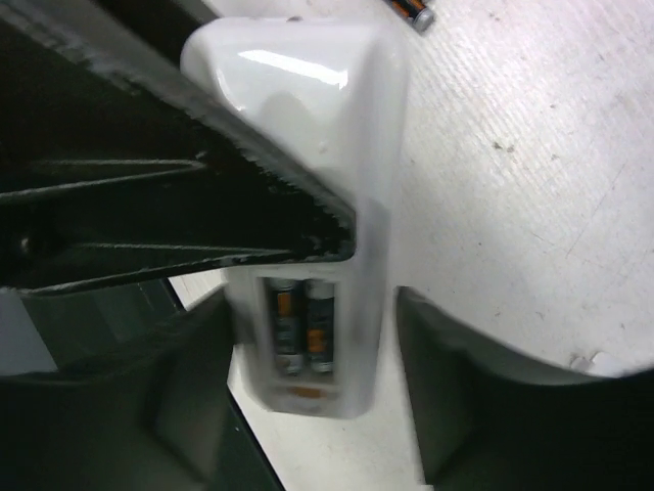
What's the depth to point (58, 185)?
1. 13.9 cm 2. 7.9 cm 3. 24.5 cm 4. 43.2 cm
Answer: 2
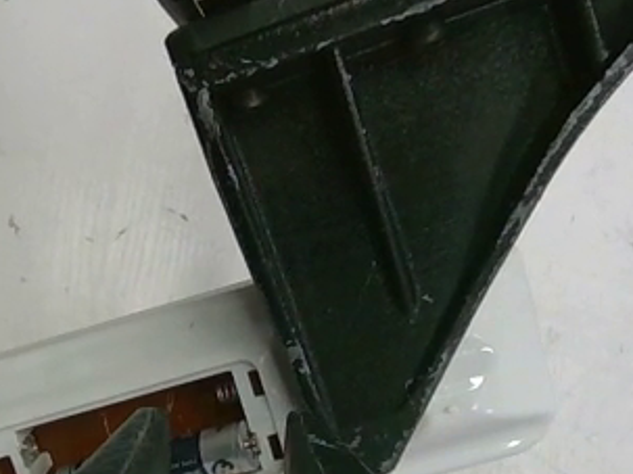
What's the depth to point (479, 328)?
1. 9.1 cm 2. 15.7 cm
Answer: 2
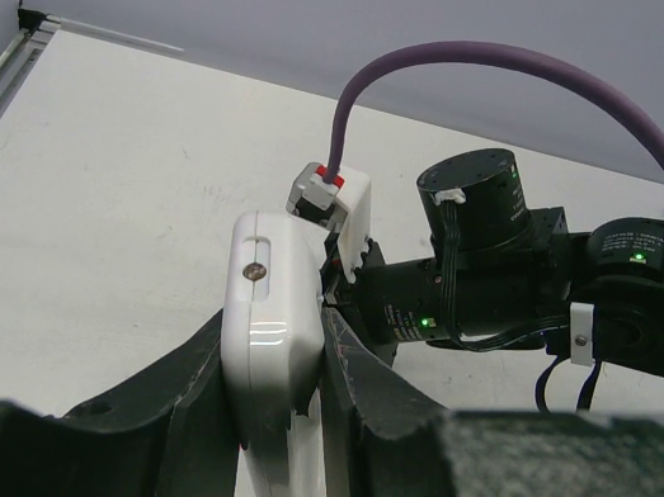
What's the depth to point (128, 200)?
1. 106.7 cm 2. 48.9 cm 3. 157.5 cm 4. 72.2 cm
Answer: 2
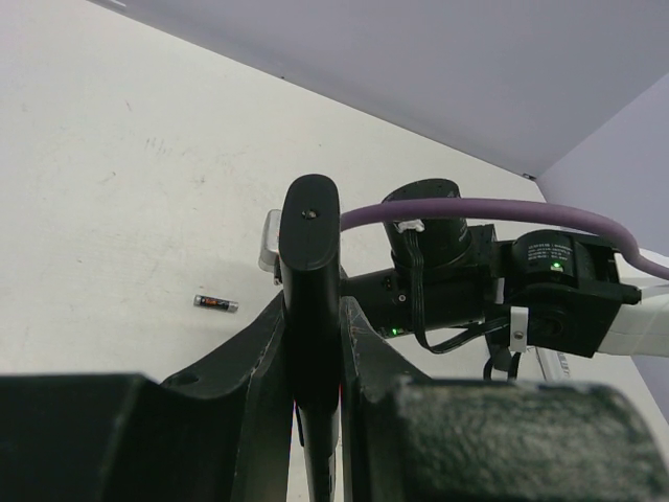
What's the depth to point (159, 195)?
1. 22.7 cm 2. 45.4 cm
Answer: 2
